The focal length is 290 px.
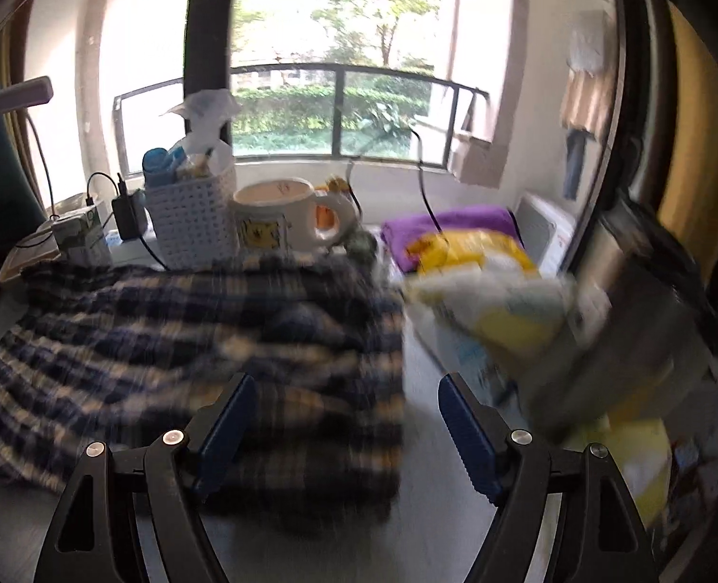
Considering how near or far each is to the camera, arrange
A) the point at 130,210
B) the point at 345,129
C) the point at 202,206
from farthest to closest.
1. the point at 345,129
2. the point at 130,210
3. the point at 202,206

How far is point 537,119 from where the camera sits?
1.38m

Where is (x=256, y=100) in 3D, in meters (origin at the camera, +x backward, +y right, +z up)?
(-1.425, -0.606, 1.162)

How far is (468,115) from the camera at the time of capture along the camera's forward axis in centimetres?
167.3

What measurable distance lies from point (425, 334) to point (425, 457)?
0.10 metres

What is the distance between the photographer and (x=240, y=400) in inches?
3.61

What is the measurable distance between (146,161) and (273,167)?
5.141 ft

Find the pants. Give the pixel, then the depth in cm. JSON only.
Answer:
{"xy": [198, 327], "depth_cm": 19.9}

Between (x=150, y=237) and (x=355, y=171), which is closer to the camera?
(x=150, y=237)

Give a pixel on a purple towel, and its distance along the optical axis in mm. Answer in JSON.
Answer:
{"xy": [450, 222], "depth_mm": 384}

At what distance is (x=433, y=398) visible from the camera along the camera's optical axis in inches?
8.27

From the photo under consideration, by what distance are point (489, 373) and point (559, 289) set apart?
0.10m

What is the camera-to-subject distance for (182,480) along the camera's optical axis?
52mm

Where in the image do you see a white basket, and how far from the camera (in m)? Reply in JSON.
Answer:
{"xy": [193, 218], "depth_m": 0.277}

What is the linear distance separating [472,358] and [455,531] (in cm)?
13.1

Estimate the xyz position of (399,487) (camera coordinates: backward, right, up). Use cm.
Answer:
(-15.4, 2.7, -12.4)

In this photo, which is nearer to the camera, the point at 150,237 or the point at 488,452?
the point at 488,452

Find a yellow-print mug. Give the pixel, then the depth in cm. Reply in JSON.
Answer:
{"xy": [279, 218], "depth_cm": 30.1}

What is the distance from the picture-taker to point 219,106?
297mm

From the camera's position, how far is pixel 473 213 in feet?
1.31

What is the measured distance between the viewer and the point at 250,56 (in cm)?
123.4
